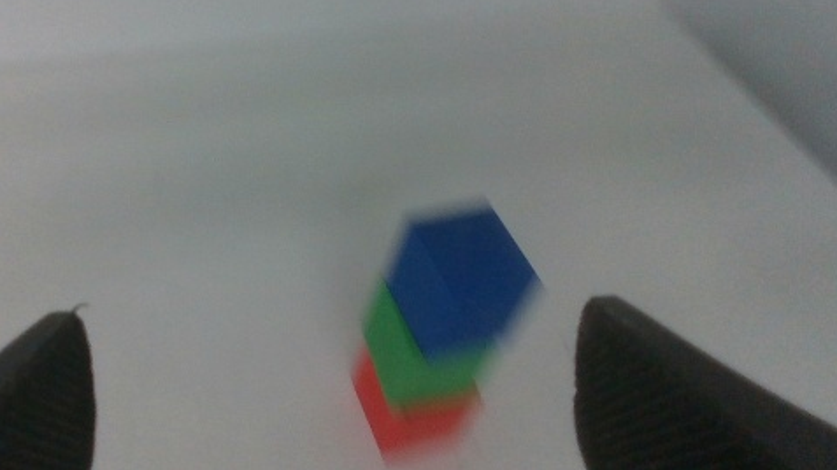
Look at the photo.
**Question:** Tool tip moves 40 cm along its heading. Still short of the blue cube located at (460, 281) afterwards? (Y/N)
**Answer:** N

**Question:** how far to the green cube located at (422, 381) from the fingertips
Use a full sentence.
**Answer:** Distance from the claw tips to the green cube located at (422, 381) is estimated at 30.7 cm.

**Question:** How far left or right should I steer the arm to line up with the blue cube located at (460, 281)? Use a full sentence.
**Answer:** Measured sideways from the fingers, the position of the blue cube located at (460, 281) is 6.8 cm right.

